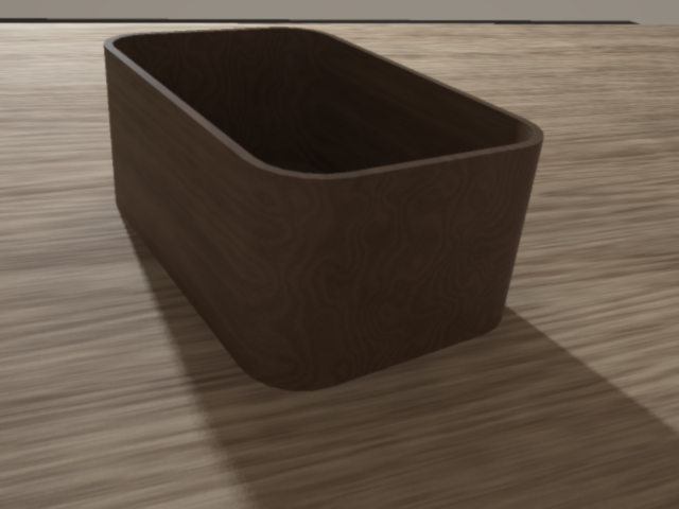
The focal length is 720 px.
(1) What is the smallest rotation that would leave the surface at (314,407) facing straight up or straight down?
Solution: 0 degrees.
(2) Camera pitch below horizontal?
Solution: 29 degrees.
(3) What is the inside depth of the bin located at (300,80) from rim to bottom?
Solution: 62 mm.
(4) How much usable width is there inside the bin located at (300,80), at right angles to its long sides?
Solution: 92 mm.
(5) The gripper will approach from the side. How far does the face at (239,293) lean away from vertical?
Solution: 0 degrees.
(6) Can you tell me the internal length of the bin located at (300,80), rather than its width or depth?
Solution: 149 mm.
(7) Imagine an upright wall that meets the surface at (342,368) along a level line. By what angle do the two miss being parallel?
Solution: 0 degrees.
